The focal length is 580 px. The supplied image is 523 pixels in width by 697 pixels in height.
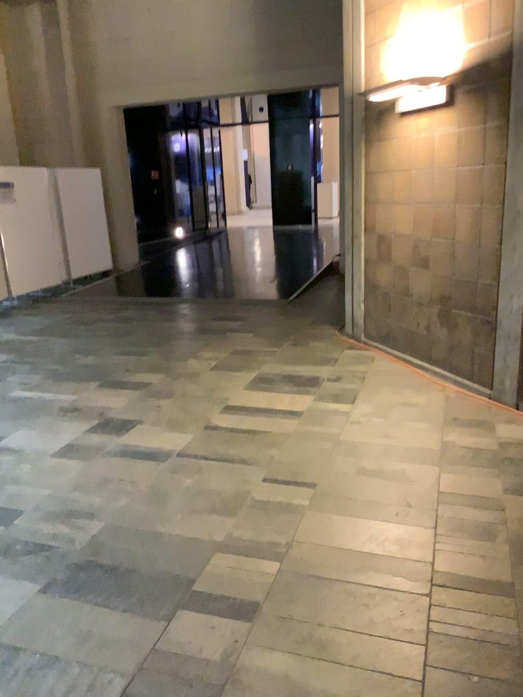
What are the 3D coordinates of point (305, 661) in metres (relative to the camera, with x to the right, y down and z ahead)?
(0.15, 1.05, 1.90)

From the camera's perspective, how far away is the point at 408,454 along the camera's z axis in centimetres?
331

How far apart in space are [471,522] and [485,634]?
2.25ft

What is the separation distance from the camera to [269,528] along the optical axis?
2686 millimetres

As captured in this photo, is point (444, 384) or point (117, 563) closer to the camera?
point (117, 563)

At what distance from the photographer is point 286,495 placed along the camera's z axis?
2957 mm

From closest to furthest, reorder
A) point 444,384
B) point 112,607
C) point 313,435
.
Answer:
point 112,607, point 313,435, point 444,384

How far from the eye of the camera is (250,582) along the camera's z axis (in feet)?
7.66

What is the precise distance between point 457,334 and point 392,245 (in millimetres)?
1031

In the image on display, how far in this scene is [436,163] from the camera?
14.0 feet

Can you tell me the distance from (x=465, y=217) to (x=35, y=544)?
334cm

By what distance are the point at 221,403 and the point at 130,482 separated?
3.80 ft

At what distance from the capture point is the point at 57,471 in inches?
130

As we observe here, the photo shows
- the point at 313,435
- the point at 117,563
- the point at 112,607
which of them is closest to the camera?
the point at 112,607

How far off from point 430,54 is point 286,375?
2.56m

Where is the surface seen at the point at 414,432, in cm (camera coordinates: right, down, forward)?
(95, 57, 359)

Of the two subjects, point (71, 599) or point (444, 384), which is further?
point (444, 384)

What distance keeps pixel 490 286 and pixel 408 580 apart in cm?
231

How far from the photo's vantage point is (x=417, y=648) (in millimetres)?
1955

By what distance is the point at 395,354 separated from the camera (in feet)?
16.2

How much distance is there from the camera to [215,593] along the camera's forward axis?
2275 millimetres

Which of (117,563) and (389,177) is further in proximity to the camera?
(389,177)

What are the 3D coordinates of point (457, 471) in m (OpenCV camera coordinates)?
(1.06, 0.70, 3.11)
